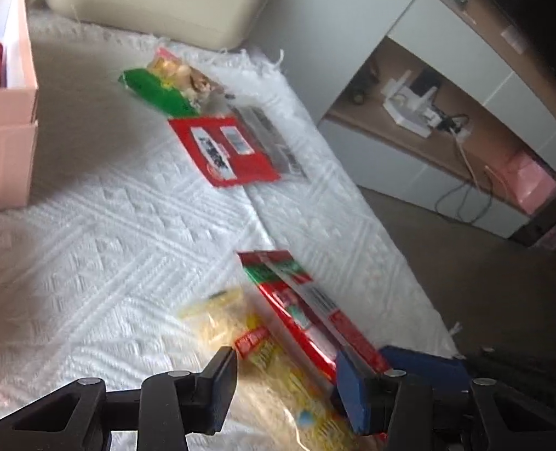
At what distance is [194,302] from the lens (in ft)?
0.654

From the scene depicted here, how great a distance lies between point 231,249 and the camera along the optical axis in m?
0.238

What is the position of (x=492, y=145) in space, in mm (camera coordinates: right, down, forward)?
(1188, -466, 2030)

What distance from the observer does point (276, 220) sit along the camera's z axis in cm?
28.1

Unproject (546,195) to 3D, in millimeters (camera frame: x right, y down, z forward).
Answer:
(1579, -206, 2042)

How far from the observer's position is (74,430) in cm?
6.6

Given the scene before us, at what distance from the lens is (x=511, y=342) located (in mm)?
1520

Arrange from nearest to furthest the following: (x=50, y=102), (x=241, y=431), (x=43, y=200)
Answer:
(x=241, y=431) → (x=43, y=200) → (x=50, y=102)

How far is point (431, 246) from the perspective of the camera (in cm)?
164.8

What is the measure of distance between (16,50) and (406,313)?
31.0 cm

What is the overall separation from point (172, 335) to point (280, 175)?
0.570ft

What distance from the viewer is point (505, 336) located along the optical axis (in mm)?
1519

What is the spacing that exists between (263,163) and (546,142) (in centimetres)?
194.8

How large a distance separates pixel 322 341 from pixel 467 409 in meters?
0.104

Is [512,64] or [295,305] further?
[512,64]

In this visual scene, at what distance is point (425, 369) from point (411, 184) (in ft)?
5.084

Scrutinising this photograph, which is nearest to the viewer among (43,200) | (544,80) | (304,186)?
(43,200)

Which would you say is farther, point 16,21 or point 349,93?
point 349,93

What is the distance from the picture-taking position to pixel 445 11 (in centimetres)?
106.4

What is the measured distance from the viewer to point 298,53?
3.579 feet

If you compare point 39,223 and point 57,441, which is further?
point 39,223

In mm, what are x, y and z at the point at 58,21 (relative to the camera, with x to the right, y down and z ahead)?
(-208, -199, 315)

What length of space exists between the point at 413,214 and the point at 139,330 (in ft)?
5.609
